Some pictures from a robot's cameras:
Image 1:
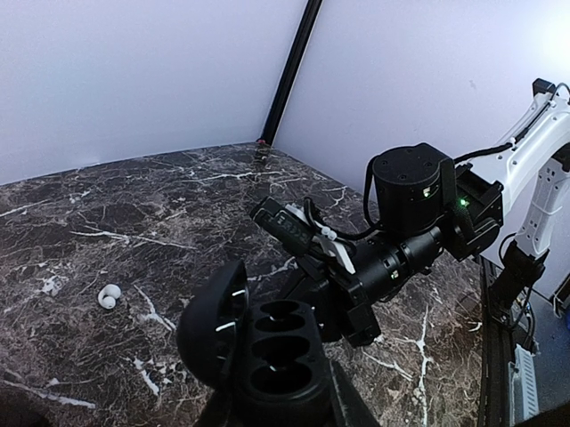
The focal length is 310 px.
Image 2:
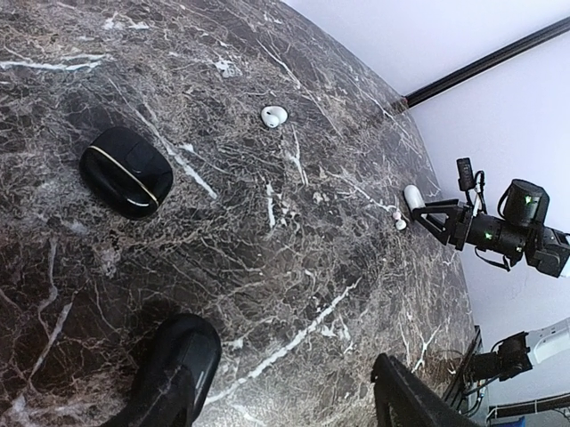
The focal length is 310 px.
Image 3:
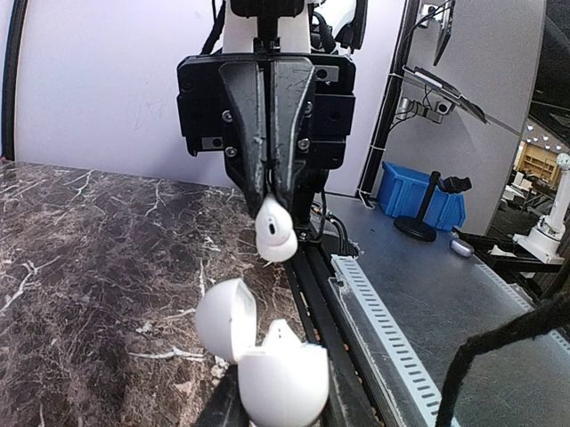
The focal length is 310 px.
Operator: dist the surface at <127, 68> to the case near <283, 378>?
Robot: Somewhere around 0.76 metres.
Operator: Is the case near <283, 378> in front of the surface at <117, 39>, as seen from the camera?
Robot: Yes.
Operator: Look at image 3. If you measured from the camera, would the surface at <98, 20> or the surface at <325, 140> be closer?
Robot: The surface at <325, 140>, I think.
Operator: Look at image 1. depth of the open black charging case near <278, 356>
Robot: 0.08 metres from the camera.
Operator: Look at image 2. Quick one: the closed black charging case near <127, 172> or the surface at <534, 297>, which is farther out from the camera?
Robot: The surface at <534, 297>, it's more distant.
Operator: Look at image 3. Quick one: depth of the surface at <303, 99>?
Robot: About 0.12 metres from the camera.
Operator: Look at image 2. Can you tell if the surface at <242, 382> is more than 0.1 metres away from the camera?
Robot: Yes.
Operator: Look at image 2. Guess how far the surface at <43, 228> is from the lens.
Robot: The depth is 0.12 metres.
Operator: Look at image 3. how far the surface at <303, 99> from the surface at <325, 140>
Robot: Approximately 0.06 metres.
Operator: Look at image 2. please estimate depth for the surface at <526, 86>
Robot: It's roughly 0.62 metres from the lens.
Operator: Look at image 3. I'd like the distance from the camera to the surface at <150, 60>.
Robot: 0.61 metres.
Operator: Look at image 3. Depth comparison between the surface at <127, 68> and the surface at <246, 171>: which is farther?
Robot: The surface at <127, 68> is further away.
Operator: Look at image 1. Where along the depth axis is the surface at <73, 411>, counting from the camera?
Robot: Maybe 0.16 metres.
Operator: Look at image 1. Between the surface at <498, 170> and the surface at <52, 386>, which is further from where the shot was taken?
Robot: That would be the surface at <498, 170>.
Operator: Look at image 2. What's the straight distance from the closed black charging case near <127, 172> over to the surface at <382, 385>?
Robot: Somewhere around 0.15 metres.
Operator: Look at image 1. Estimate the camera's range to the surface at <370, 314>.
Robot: 0.23 metres from the camera.
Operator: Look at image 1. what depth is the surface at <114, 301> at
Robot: It's roughly 0.26 metres from the lens.
